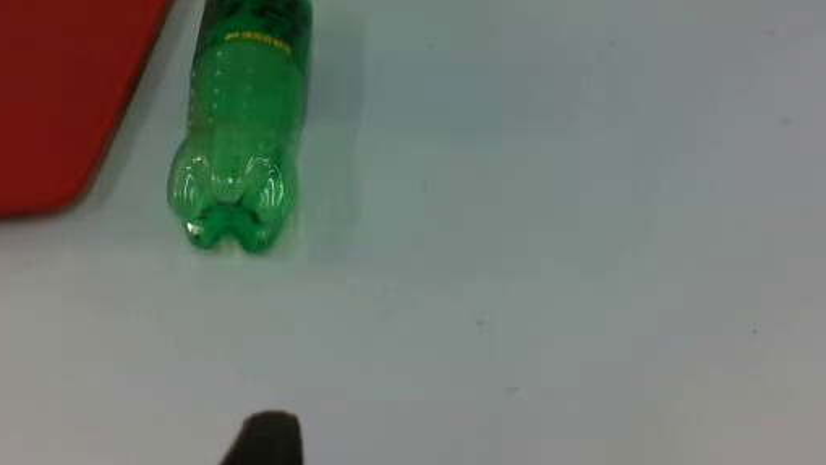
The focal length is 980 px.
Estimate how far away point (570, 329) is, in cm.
45.8
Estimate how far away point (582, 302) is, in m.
0.468
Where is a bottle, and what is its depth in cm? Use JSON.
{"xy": [234, 170], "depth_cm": 46.2}
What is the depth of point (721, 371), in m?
0.444
